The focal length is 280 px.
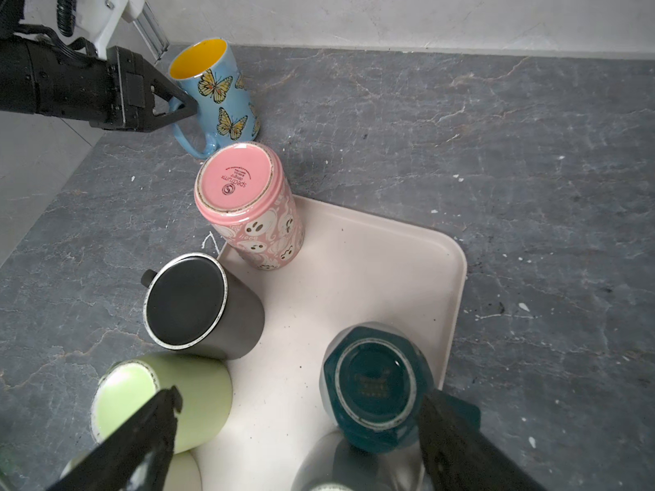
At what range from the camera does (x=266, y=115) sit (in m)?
0.447

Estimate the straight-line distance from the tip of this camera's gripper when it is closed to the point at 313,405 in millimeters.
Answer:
199

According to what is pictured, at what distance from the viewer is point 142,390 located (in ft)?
0.626

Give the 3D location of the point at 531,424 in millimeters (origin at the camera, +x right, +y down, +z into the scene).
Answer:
(167, 139, 249)

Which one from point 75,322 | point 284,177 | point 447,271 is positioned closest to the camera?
point 284,177

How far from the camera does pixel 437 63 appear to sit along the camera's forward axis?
0.436 meters

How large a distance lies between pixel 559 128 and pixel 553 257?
161mm

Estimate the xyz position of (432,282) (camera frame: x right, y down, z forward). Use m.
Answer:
(0.107, 0.037, 0.302)

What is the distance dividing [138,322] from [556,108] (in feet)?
1.901

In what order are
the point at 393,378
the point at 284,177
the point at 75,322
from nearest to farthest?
the point at 393,378 < the point at 284,177 < the point at 75,322

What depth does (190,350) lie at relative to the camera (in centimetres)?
21.6

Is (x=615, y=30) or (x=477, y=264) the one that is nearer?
(x=477, y=264)

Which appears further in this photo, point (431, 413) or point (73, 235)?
point (73, 235)

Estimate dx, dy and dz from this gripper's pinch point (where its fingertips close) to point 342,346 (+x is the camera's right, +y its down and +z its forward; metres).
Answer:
(0.020, 0.011, 0.088)

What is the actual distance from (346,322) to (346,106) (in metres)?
0.305

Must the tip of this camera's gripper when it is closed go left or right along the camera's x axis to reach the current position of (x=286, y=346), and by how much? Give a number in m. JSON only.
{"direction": "left", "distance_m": 0.034}

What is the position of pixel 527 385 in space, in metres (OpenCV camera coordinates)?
(0.171, 0.114, 0.261)

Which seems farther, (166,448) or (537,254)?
(537,254)

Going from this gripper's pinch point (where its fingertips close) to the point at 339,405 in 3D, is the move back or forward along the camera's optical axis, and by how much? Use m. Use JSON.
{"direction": "forward", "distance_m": 0.076}

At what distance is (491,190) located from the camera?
34.0cm

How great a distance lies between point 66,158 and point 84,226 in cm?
23.0

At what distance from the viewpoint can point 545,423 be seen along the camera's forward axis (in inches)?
9.79

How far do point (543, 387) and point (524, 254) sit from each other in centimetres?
11.7

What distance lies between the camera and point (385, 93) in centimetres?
42.7

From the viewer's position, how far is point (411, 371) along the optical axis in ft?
0.560

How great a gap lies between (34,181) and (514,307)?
78.7cm

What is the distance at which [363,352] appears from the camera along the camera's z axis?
17.7cm
